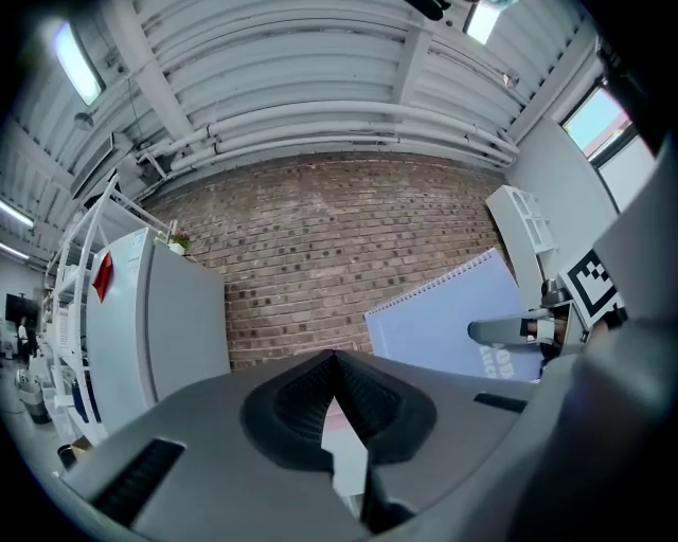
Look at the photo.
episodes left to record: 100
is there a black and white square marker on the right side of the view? Yes, there's a black and white square marker over on the right.
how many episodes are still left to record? 100 episodes
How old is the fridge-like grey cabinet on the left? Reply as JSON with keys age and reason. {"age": null, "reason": "can't tell its age from a photo"}
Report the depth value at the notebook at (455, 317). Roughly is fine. Close to 20 cm.
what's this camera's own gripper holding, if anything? Nothing that I can see
